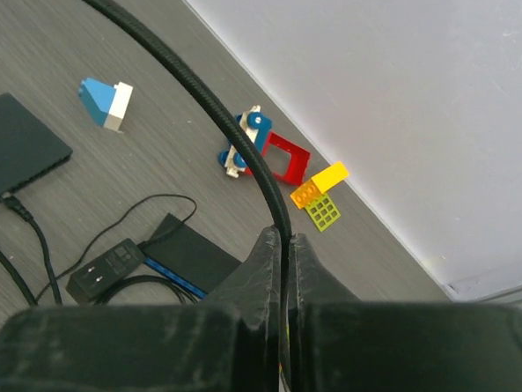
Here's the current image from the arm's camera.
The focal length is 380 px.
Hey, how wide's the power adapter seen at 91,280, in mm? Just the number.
33

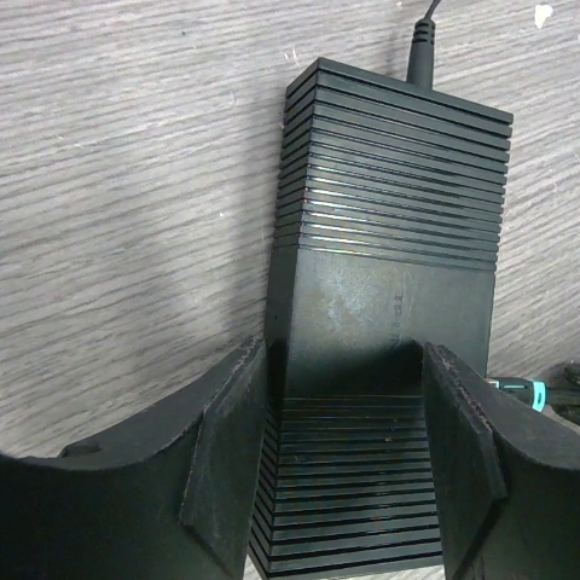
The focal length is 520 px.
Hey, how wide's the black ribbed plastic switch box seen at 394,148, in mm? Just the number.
67

